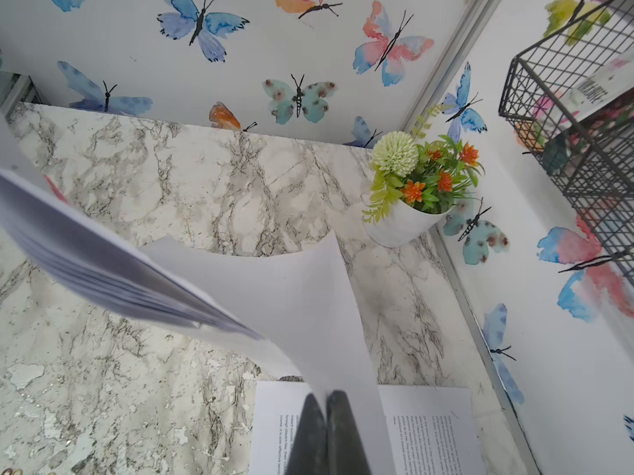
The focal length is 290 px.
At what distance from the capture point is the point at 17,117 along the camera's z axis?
1.495 feet

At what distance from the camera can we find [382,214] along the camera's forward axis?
0.403 m

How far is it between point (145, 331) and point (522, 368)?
521mm

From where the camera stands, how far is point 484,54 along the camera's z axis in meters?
0.514

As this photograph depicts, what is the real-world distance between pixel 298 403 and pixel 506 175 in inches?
17.50

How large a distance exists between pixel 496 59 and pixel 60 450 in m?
0.745

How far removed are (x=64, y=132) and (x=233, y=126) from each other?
0.942 ft

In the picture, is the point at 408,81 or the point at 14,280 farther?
the point at 408,81

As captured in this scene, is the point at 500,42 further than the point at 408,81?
No

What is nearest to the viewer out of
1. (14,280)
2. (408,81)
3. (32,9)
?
(14,280)

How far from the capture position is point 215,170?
507 mm

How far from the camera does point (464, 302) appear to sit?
0.504m

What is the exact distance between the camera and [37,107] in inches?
18.85

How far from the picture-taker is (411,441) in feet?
1.180

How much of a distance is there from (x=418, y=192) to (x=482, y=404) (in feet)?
0.970

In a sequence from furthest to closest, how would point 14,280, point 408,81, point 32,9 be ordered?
point 408,81
point 32,9
point 14,280

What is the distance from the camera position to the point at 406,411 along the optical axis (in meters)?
0.377

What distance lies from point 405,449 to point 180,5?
678 mm

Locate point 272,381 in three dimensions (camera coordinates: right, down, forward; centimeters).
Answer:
(-5.3, 16.4, 35.5)

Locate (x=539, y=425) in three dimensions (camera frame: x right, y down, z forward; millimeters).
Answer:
(313, 247, 404)

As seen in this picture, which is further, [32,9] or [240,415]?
[32,9]

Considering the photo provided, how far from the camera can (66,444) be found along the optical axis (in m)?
0.276

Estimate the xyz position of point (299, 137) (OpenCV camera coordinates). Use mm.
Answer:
(-39, -218, 686)
